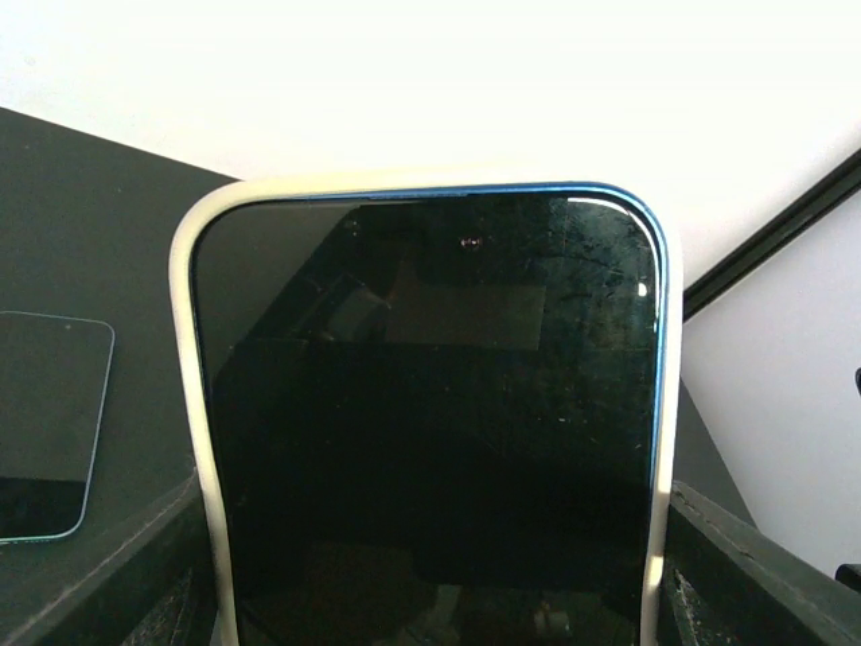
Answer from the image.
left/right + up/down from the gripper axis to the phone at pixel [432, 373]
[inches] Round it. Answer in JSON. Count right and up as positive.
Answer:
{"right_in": 0, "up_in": 1}
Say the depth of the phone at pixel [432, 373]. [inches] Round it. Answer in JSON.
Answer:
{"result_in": 3}
